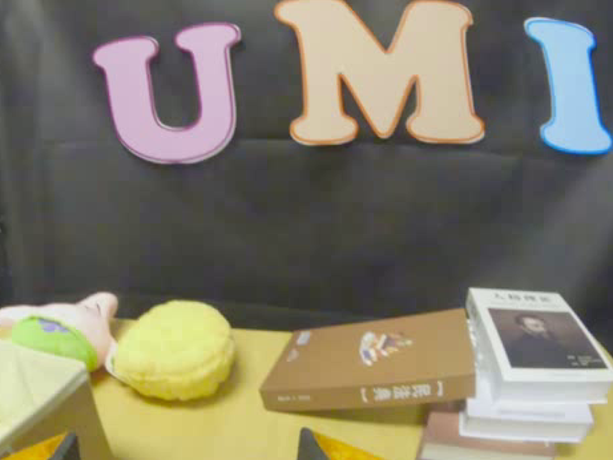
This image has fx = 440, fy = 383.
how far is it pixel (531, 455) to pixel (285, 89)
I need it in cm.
72.7 cm

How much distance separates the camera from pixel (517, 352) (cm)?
44.8 cm

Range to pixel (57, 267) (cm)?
87.7 cm

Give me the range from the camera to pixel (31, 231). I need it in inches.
32.8 in

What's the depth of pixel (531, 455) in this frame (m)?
0.370 m

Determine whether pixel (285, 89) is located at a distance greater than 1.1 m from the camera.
no

